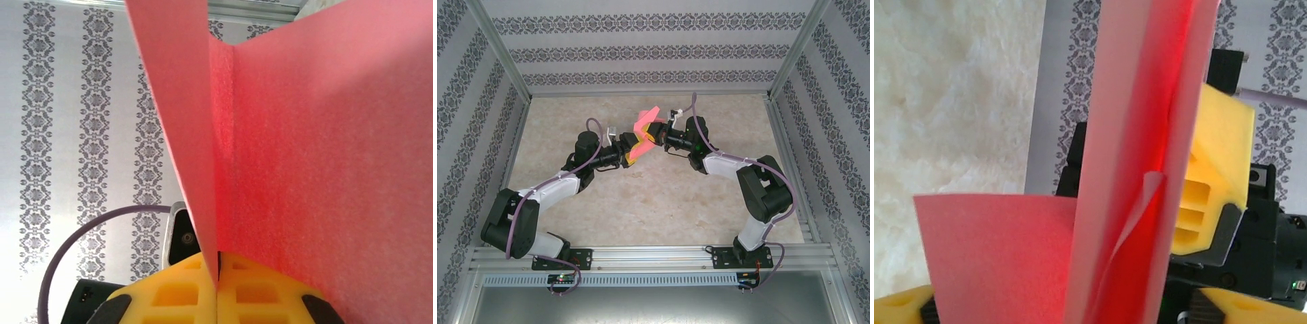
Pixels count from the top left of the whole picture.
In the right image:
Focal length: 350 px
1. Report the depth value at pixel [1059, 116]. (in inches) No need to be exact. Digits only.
30
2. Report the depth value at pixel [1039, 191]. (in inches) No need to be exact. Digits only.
30
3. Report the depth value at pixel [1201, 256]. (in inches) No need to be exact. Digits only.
5
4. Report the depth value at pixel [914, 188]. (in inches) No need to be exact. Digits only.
13
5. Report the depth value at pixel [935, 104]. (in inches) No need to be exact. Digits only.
14
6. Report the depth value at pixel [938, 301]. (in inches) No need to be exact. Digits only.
3
